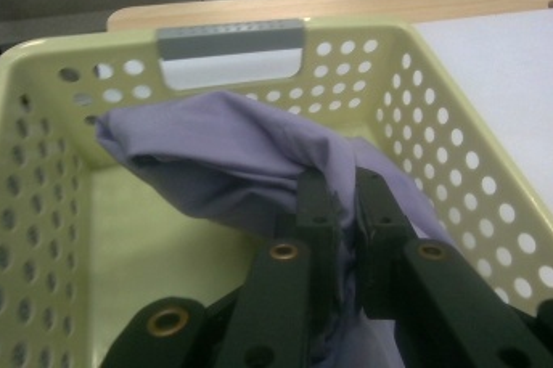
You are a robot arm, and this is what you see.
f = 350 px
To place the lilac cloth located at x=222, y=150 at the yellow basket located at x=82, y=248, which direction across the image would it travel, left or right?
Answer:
Left
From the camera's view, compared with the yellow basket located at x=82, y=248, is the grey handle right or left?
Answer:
Right
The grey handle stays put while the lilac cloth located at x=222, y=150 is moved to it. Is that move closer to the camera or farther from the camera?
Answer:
Farther
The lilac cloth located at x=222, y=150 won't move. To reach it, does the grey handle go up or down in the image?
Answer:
Down
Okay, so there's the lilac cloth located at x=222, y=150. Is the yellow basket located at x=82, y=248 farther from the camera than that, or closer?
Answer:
Farther
